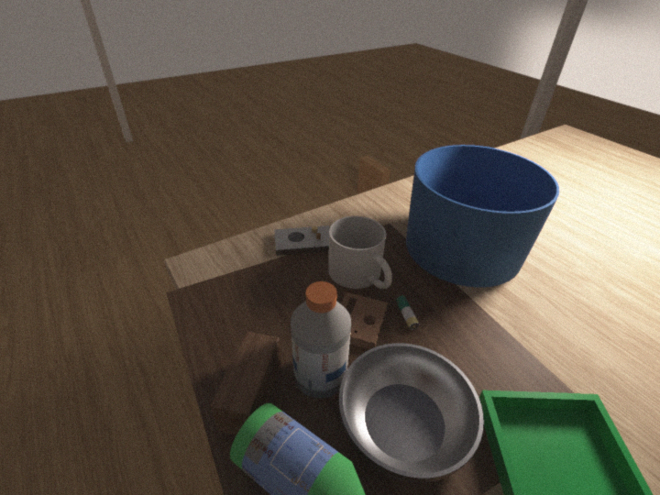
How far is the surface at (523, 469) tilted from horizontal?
0°
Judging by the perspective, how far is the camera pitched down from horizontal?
39°
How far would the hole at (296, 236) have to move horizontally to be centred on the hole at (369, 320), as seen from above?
20.9 cm
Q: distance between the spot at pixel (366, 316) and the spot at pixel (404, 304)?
5.8 cm
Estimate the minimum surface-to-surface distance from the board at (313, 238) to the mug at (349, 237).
1.5 cm
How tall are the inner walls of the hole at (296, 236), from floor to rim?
1.1 cm
